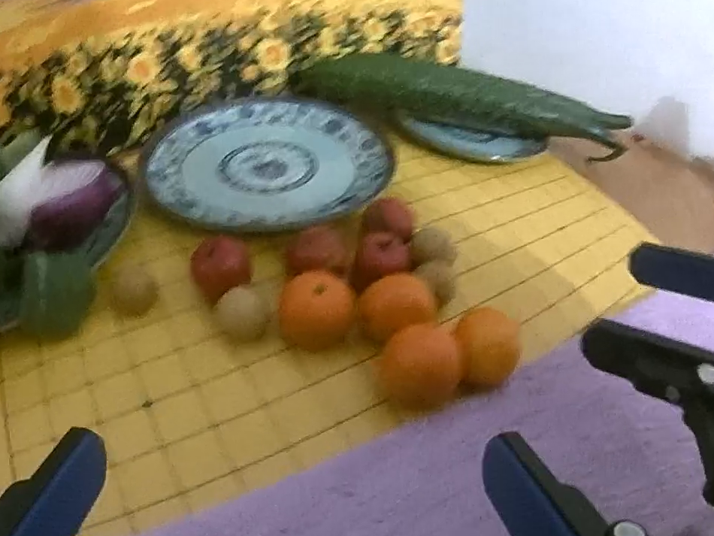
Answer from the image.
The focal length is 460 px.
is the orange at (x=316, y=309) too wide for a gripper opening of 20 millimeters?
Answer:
Yep.
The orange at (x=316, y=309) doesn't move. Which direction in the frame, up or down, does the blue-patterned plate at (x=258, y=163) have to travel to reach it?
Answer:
Down.
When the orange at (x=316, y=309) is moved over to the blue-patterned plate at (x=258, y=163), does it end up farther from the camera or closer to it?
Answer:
Farther.
